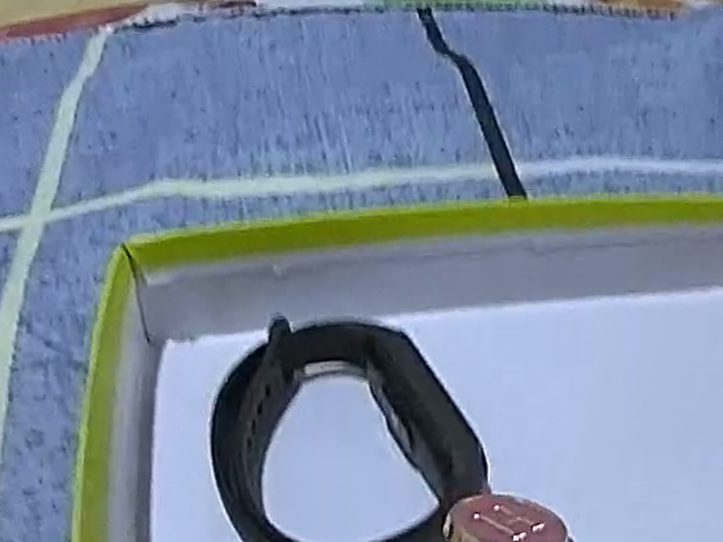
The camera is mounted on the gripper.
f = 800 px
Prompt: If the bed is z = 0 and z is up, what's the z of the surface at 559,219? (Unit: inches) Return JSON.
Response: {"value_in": 0.9}

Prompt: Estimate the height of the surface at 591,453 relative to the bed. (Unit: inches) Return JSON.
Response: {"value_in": 0.0}

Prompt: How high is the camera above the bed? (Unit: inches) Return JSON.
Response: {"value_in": 5.8}

